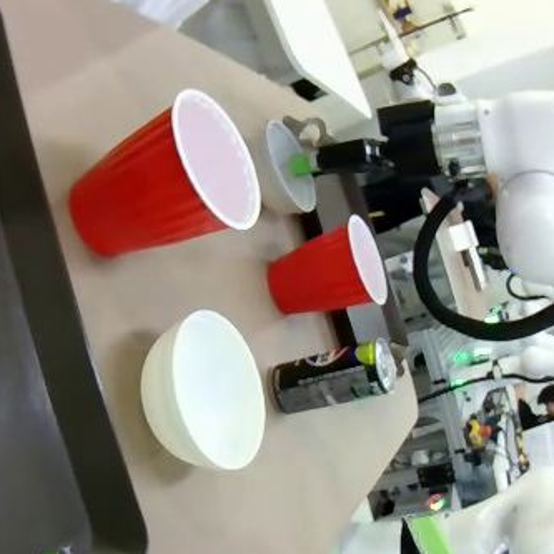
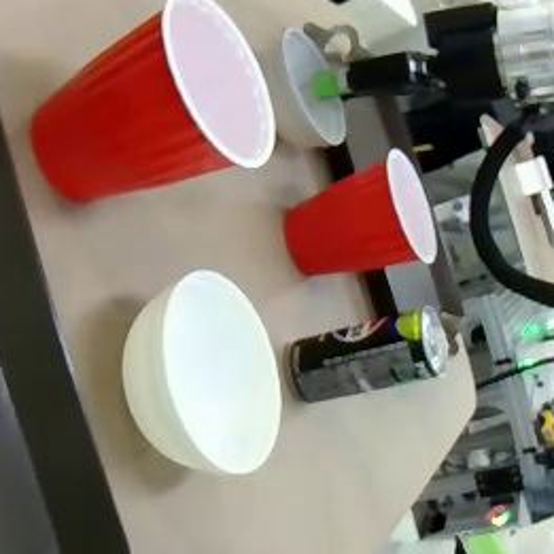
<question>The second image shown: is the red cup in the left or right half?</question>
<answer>left</answer>
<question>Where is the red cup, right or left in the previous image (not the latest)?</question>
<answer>left</answer>
